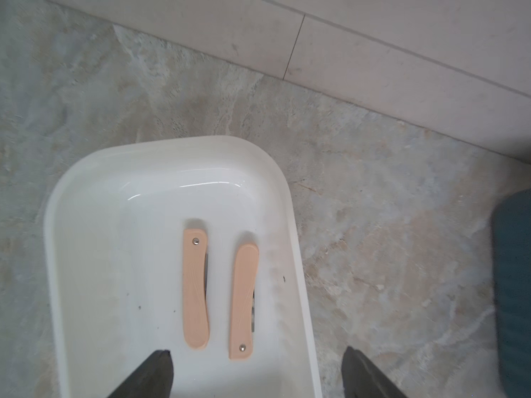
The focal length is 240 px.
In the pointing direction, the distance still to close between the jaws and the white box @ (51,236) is 2.6 inches.
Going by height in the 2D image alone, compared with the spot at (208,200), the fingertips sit lower.
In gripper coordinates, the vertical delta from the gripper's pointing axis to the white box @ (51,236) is 0.6 inches up.
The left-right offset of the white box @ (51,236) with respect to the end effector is 5.0 inches left.
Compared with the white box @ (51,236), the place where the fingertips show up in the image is lower.
